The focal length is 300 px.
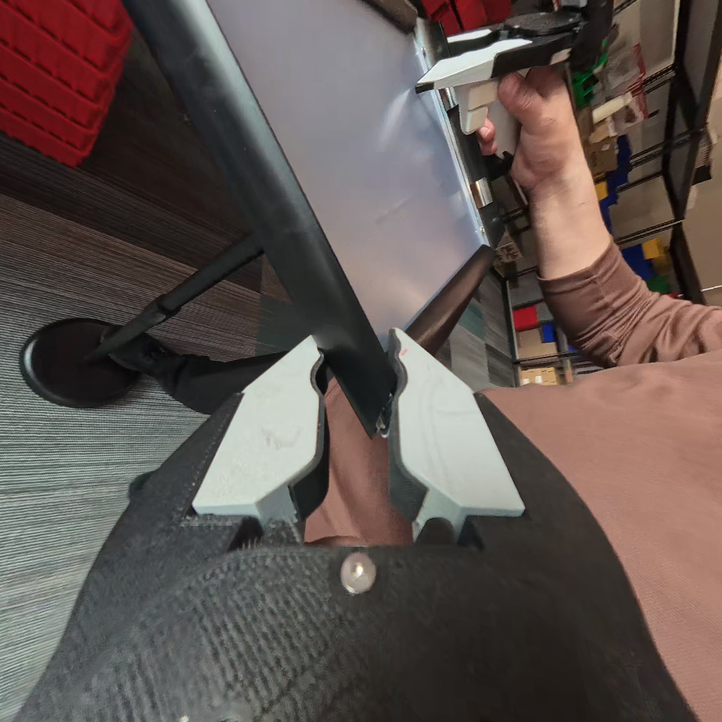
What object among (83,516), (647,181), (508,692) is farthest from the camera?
(647,181)

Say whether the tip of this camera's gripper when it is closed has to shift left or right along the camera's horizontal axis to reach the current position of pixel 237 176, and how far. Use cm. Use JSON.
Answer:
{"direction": "left", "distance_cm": 3.7}

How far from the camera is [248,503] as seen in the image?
0.063 meters

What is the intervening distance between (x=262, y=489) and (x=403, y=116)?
0.274 metres

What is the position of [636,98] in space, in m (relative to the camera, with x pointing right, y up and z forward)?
(1.989, 1.892, 2.184)

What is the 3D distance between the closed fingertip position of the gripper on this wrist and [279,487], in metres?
0.098

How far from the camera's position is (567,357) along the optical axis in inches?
145.28

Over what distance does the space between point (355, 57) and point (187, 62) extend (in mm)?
158

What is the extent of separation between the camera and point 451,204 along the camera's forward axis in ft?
0.899

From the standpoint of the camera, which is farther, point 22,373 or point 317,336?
point 22,373

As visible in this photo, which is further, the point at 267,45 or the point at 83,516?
the point at 83,516

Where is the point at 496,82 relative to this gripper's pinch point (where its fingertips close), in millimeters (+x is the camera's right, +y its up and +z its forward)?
(125, 243, 128)

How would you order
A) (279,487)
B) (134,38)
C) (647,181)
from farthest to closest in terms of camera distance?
1. (647,181)
2. (134,38)
3. (279,487)

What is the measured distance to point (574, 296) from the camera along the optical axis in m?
0.401

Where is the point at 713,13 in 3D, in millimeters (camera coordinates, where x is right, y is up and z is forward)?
(1945, 1920, 1673)

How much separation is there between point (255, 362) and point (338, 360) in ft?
2.131

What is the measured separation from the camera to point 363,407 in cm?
11.9

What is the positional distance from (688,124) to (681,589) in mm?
3572

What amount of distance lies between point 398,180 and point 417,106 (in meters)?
0.115

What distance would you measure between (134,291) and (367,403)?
111.9 centimetres

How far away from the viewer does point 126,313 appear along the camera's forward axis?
0.924 m

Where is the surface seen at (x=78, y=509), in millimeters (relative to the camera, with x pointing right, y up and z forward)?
(-722, -378, 773)

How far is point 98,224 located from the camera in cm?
90.9

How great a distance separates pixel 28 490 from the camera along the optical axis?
0.716 meters

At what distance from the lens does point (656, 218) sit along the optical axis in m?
3.895

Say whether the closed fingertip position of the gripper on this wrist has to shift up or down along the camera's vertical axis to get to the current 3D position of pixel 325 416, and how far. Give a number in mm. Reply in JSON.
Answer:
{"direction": "down", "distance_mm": 31}

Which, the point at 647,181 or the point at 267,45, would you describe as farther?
the point at 647,181
